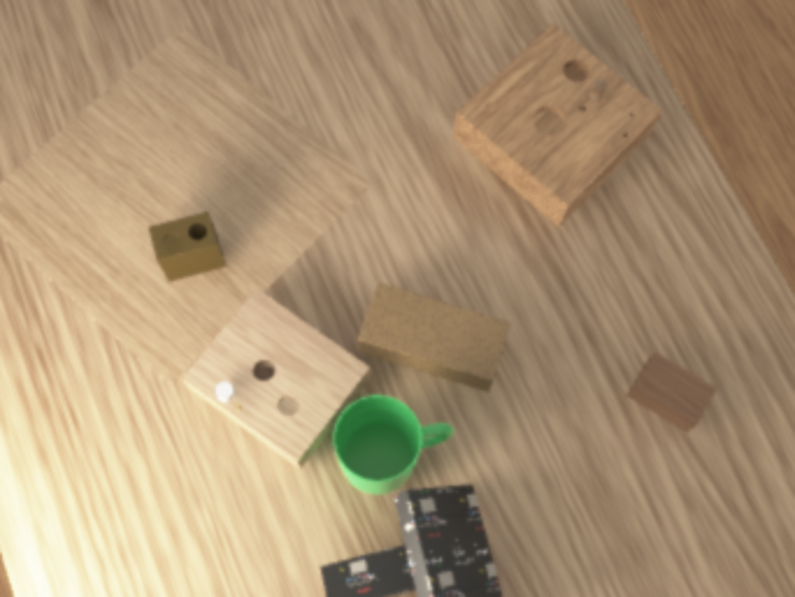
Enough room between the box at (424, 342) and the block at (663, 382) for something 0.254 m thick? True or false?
false

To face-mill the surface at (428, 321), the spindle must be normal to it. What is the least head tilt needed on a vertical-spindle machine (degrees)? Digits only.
0

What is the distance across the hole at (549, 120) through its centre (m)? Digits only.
0.038

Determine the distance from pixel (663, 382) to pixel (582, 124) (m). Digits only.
0.305

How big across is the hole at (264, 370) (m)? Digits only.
0.024

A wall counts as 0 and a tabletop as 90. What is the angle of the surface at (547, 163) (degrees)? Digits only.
90

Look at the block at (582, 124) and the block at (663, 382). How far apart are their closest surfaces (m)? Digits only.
0.183

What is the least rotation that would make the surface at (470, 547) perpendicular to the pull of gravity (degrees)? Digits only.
44

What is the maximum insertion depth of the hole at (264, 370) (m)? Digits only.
0.027

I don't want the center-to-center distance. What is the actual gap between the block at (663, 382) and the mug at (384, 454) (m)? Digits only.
0.200

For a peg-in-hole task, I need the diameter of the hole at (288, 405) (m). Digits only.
0.023

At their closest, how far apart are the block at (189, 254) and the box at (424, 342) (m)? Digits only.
0.171

